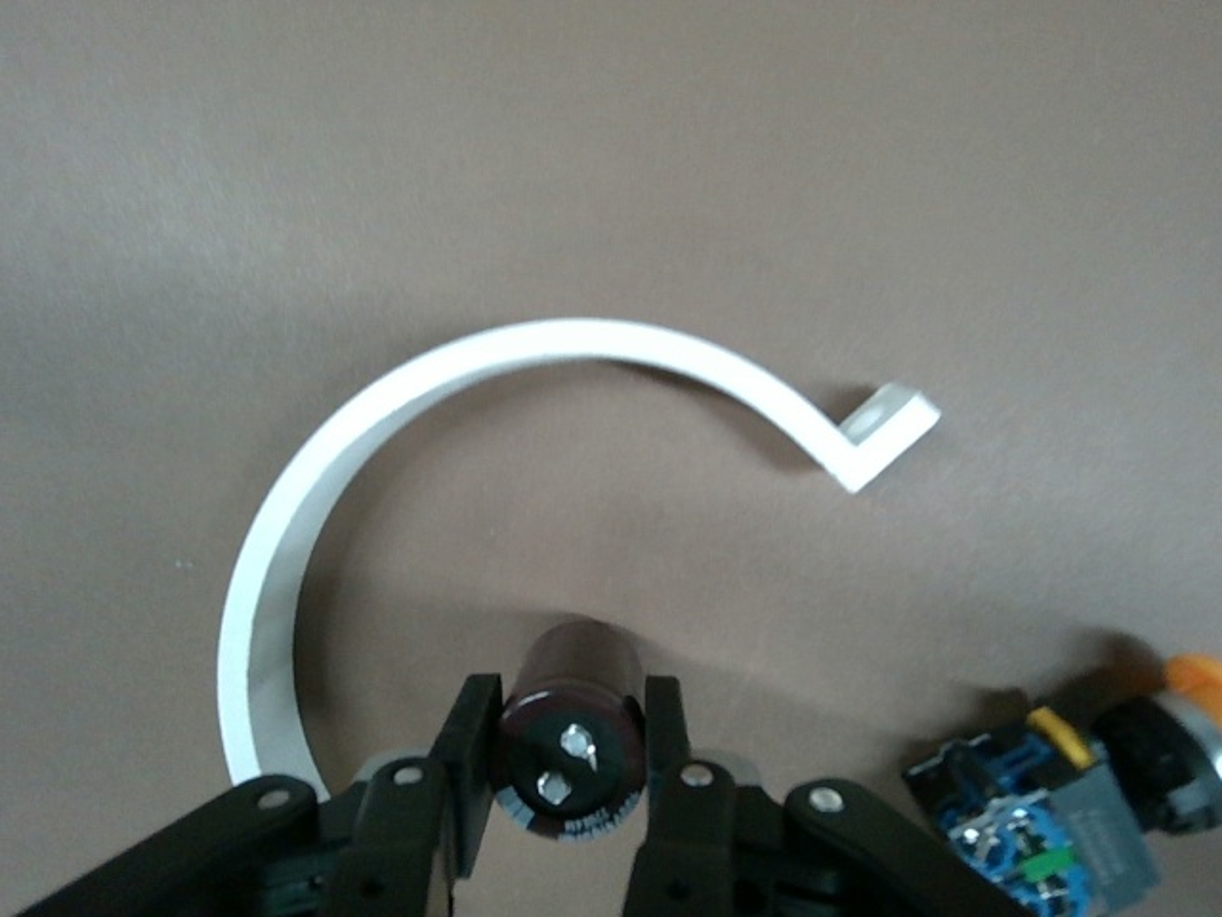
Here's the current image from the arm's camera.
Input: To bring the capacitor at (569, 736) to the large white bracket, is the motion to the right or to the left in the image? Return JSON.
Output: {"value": "left"}
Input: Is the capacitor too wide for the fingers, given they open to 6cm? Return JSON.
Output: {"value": false}
